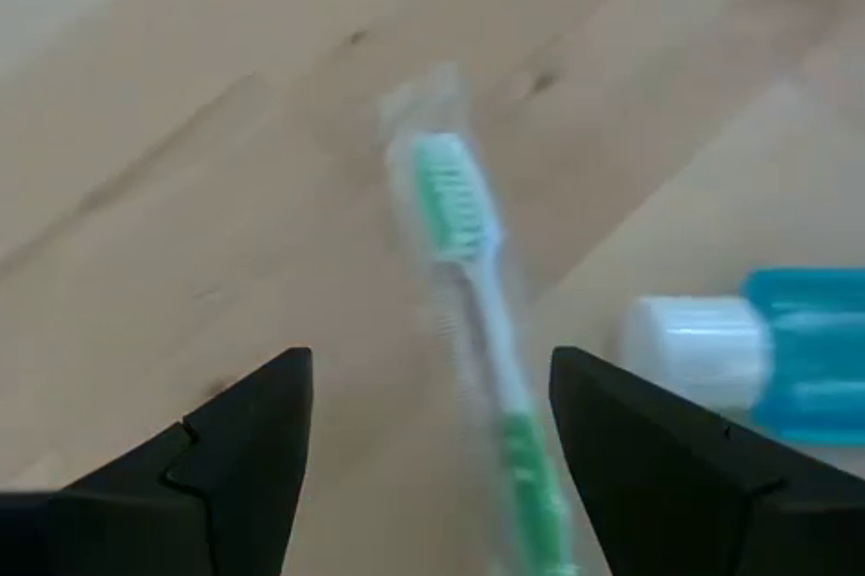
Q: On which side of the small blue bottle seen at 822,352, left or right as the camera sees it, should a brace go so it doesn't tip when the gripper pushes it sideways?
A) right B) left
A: A) right
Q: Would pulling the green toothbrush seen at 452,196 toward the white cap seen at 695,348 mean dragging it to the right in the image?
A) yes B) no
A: A) yes
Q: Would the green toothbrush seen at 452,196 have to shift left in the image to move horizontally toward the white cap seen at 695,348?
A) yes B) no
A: B) no
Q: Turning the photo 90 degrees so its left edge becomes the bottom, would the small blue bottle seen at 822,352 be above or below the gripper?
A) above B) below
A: A) above
